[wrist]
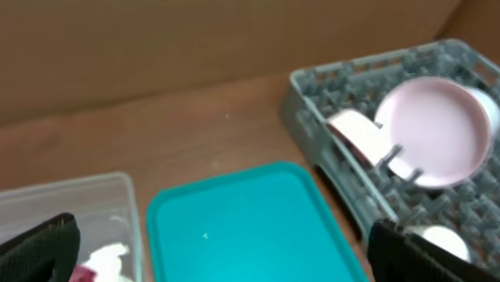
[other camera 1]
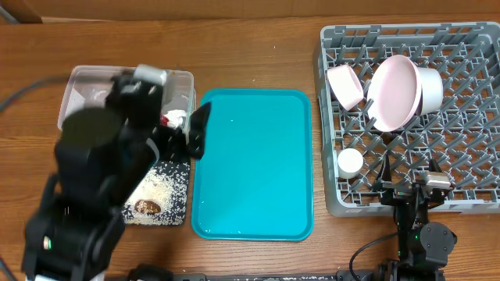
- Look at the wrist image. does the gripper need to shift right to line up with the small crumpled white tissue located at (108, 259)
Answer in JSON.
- {"result": false}
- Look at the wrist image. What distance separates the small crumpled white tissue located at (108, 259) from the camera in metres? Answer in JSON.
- {"result_m": 0.420}
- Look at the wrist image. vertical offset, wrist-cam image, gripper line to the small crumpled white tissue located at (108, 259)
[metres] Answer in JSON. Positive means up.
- {"up_m": -0.284}
